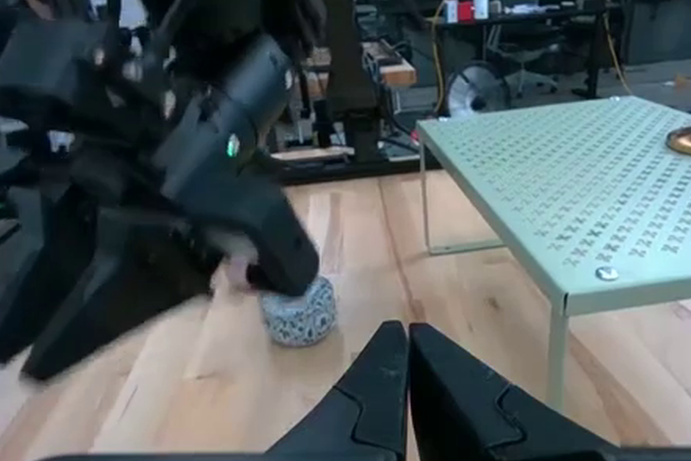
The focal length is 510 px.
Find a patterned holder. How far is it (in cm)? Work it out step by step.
Pixel: (298, 319)
Edge pixels: (266, 325), (335, 304)
Span in the image = sqrt((335 - 266)**2 + (325 - 304)**2) = 72 px
Actual span ~ 5.6 cm
Distance from the camera = focal length * actual span / span in the image = 510 * 5.6 / 72 = 39.7 cm
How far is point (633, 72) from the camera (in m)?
4.593
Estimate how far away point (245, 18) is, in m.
0.258
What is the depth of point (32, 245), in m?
0.227
